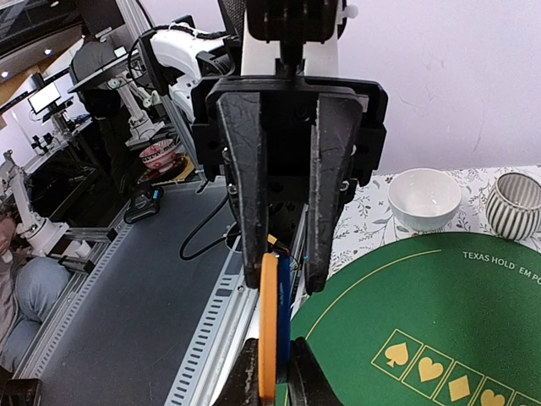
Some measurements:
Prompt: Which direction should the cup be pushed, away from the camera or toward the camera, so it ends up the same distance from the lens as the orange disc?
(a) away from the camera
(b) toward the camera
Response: (b) toward the camera

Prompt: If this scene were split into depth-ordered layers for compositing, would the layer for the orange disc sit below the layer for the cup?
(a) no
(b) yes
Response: (a) no

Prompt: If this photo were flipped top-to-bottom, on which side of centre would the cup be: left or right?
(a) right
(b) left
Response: (a) right

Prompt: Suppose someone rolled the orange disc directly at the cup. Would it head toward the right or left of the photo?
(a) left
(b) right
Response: (b) right

